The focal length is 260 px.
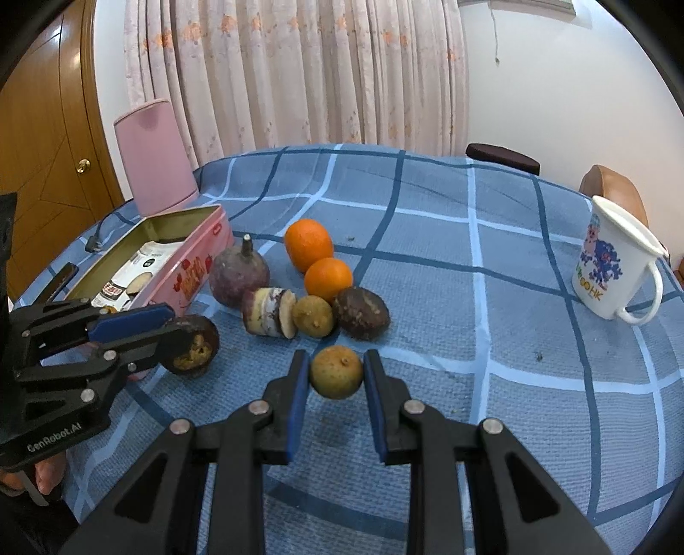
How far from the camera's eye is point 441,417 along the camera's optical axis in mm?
71

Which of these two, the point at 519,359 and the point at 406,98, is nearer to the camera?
the point at 519,359

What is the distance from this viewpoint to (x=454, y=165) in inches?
12.33

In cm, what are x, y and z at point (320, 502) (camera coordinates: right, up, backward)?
(-0.6, -10.3, -9.8)

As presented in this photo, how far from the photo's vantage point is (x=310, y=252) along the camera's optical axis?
0.208m

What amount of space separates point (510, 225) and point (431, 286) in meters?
0.171

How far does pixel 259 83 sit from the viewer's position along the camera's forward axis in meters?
0.864

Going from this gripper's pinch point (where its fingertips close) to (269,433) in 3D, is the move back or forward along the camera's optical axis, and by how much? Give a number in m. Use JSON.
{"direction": "back", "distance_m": 0.059}

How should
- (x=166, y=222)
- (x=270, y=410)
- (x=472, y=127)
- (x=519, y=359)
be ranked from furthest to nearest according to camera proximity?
(x=472, y=127) > (x=166, y=222) > (x=519, y=359) > (x=270, y=410)

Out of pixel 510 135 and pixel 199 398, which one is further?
pixel 510 135

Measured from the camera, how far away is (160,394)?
14.4 cm

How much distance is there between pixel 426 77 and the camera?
1.375m

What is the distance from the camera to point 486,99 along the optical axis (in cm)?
154.1

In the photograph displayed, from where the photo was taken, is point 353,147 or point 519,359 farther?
point 353,147

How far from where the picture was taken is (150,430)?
4.83 inches

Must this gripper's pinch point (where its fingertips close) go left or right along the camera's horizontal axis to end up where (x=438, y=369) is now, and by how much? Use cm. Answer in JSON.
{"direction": "right", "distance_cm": 6.4}

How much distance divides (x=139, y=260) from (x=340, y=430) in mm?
331

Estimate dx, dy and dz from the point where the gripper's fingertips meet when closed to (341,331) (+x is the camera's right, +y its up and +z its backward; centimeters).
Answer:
(0.4, 1.0, -5.0)

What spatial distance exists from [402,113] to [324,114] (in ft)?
2.025

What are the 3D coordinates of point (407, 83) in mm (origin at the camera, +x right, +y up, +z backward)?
(498, 1422, -1308)

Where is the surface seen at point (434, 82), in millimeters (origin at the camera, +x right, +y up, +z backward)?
(764, 1604, -1404)

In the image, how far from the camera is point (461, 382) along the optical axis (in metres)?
0.139

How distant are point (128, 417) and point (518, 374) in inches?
10.62

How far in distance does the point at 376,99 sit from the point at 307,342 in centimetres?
162.8

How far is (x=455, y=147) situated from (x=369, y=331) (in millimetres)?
2417

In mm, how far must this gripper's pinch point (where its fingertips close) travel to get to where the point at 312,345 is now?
46

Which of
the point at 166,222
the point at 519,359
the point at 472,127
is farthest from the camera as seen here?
the point at 472,127
